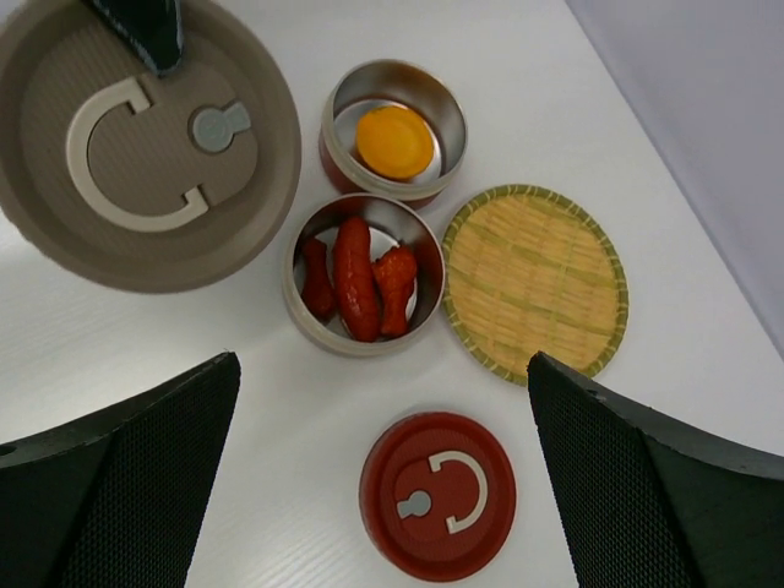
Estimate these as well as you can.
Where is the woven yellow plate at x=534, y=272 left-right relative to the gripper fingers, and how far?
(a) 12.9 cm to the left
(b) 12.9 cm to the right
b
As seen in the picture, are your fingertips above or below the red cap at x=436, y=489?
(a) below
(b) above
b
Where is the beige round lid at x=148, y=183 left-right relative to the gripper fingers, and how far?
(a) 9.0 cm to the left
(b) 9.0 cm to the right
a
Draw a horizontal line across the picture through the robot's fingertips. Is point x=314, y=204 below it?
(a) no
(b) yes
a
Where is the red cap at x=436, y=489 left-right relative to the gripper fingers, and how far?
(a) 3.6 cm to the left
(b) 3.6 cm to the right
b
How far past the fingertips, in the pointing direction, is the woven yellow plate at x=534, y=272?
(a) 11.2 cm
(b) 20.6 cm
b
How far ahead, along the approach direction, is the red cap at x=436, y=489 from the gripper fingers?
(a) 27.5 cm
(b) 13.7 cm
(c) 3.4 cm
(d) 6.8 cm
c
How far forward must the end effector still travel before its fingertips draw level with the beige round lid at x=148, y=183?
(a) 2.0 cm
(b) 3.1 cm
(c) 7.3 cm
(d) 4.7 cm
c
